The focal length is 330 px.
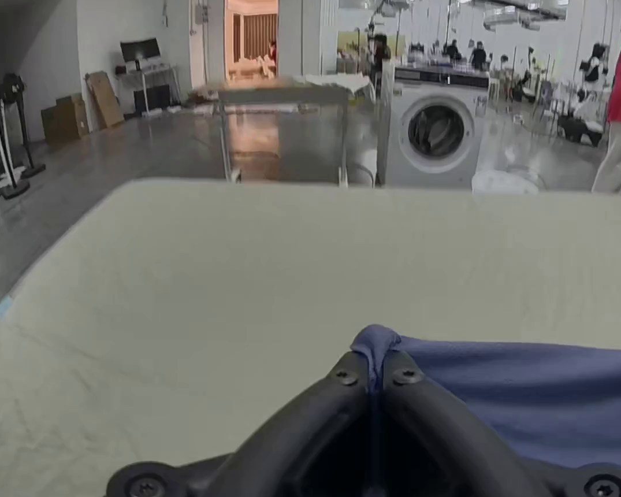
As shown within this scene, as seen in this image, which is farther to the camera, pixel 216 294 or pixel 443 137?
pixel 443 137

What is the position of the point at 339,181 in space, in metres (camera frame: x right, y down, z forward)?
(0.191, -0.442, 2.136)

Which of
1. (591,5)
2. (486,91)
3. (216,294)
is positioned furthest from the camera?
(591,5)

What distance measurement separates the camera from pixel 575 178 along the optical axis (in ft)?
7.784

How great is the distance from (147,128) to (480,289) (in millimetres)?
4846

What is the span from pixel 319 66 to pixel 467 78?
5127 millimetres

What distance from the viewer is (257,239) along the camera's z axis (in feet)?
2.121

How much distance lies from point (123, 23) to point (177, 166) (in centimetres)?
390.9

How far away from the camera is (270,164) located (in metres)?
2.695

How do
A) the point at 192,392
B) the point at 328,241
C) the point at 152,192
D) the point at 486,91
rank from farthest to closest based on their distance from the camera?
the point at 486,91 → the point at 152,192 → the point at 328,241 → the point at 192,392

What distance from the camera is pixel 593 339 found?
36.0 centimetres

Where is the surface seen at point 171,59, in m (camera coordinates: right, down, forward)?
(-2.815, -3.435, 5.243)

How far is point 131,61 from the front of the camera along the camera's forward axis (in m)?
4.332

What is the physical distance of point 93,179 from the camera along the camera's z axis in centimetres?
259.2

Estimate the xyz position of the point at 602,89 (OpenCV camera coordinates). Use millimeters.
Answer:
(4060, -2210, 2940)

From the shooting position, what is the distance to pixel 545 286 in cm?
47.5

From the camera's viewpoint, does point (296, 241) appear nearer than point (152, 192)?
Yes

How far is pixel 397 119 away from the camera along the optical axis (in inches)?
67.96

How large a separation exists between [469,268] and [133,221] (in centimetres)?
73.0

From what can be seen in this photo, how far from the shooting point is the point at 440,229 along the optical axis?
650mm

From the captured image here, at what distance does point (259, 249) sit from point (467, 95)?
1626 mm

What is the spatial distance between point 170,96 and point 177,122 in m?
1.319

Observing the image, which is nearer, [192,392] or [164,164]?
[192,392]
